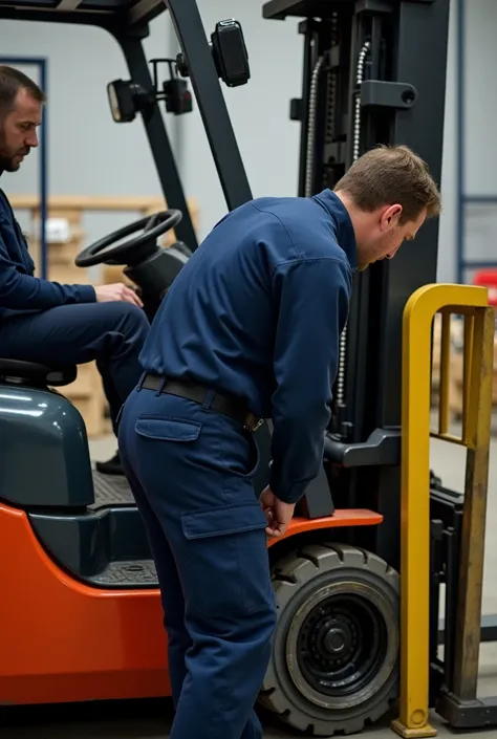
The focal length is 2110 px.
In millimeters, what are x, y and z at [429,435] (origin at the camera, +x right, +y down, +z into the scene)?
(578, 211, 6728)

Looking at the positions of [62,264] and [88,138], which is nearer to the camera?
[62,264]

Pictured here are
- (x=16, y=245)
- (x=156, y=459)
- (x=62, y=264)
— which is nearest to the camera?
(x=156, y=459)

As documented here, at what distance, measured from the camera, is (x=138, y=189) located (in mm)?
21102

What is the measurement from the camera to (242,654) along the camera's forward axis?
5002 millimetres

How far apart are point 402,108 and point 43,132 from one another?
11151 mm

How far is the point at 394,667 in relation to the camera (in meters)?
6.87

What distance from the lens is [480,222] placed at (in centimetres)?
2348

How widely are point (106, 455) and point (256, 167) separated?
7072mm

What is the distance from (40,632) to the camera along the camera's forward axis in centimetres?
618

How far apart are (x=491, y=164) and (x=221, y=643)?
1881 cm

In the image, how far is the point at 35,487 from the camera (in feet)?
20.3

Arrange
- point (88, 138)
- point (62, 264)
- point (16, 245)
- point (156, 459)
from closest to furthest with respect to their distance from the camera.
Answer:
point (156, 459), point (16, 245), point (62, 264), point (88, 138)

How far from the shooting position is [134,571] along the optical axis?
6.53m

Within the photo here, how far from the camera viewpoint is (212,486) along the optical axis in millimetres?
4960

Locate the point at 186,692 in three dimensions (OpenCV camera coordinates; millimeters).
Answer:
(-150, 776, 5065)

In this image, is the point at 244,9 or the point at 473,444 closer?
the point at 473,444

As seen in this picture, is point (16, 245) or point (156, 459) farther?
point (16, 245)

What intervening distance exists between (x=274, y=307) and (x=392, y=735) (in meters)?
2.34

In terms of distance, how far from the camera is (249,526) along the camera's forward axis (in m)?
5.04

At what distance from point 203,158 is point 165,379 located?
54.1 feet

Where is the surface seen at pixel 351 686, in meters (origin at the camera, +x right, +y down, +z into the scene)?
(0.34, 1.03, 6.84)

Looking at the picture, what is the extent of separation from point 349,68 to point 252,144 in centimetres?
1455
